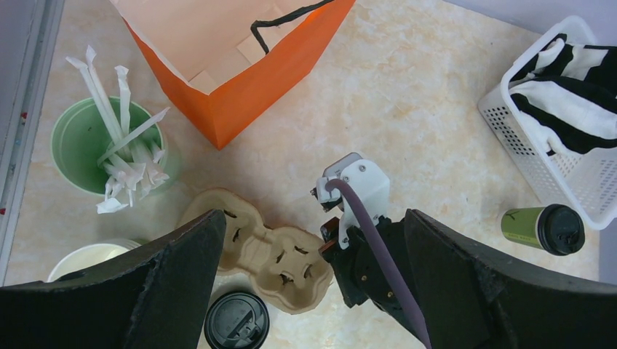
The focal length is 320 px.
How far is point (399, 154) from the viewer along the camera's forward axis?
1.932 feet

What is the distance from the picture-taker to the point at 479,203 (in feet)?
2.073

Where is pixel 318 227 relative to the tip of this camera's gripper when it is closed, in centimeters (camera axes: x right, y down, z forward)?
(0.8, 7.0, 38.8)

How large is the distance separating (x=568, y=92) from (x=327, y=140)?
0.433 m

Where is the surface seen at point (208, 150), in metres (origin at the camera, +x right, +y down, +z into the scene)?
(-0.166, -0.039, 0.496)

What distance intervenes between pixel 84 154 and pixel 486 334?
1.442 feet

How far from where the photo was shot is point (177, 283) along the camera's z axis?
0.318 feet

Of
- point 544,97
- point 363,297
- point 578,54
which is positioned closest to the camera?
point 363,297

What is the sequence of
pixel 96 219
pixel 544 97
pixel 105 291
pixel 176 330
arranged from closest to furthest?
pixel 105 291 < pixel 176 330 < pixel 96 219 < pixel 544 97

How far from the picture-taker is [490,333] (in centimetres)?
7.6

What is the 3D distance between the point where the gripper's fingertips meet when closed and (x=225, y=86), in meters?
0.154

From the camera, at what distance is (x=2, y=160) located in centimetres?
43.9

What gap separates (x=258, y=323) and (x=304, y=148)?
0.942 ft

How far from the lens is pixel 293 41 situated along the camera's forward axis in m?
0.291

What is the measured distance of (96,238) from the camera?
445 millimetres

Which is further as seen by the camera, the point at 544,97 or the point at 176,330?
the point at 544,97

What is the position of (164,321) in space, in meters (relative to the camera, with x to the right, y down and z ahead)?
(-0.043, 0.042, 0.089)

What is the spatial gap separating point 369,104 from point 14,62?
0.549 m

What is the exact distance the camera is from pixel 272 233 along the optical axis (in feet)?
1.441

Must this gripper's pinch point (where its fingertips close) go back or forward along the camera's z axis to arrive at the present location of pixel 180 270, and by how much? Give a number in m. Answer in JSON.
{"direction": "back", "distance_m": 0.050}

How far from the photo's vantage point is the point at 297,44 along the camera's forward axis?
1.032 ft

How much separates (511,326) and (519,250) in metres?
0.708

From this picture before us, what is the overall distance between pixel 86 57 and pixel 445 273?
1.101 feet

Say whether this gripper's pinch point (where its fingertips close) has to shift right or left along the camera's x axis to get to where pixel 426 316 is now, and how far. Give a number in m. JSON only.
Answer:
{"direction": "right", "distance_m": 0.044}

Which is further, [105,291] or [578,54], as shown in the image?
[578,54]

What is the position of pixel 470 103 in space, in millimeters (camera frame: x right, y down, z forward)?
(322, -146, 643)

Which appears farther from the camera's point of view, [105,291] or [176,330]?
[176,330]
